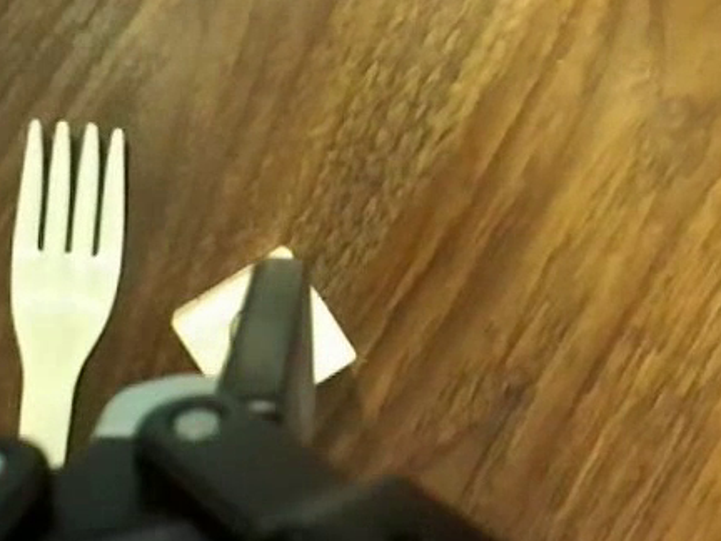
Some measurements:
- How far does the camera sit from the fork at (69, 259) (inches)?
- Seen from the camera, the fork at (69, 259) lies at a depth of 11.4 inches.
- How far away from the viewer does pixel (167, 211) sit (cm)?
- Pixel (167, 211) sits 29.6 centimeters from the camera.
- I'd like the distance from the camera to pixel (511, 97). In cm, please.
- Measured from the camera, pixel (511, 97) is 30.3 centimeters away.
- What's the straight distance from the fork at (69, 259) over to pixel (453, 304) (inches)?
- The direct distance between the fork at (69, 259) and pixel (453, 304) works out to 3.7 inches.
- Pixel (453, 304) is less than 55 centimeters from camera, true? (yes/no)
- yes
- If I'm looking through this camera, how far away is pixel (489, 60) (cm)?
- In this image, the depth of pixel (489, 60) is roughly 30.1 centimeters.
